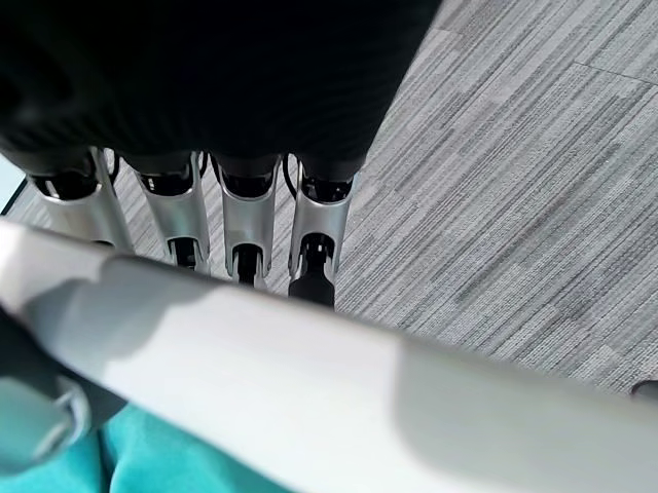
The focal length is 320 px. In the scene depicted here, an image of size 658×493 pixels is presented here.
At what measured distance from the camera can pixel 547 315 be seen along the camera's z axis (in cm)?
61.4

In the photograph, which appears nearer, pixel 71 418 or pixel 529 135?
pixel 71 418

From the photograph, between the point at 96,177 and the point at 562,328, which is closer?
the point at 96,177

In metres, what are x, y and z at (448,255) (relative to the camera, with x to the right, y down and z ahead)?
(0.315, -0.016, 0.757)

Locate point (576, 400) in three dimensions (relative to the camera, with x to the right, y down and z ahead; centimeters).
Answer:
(3.5, 1.8, 4.3)

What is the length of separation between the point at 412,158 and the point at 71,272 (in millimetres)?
900

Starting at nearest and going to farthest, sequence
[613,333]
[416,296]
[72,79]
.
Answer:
[72,79]
[613,333]
[416,296]

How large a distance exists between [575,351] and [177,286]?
2.386 ft

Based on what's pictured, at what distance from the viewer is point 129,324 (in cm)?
6.3

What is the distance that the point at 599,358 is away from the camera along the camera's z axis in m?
0.55

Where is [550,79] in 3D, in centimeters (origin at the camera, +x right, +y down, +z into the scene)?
(49.6, -38.1, 67.7)

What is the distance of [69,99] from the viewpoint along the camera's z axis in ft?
0.20

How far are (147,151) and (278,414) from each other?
0.07m

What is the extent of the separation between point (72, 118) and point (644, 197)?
78.4 cm

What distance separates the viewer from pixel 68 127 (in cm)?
6.6

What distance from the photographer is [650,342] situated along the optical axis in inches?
20.26

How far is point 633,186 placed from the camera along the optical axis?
0.56 m

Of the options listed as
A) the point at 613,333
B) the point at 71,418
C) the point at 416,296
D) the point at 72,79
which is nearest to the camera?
the point at 72,79

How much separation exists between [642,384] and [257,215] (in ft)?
2.28

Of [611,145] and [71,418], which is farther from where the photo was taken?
[611,145]

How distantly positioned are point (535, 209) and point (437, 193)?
211mm

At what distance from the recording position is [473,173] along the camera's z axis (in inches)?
29.57

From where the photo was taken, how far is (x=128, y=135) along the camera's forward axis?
72 millimetres
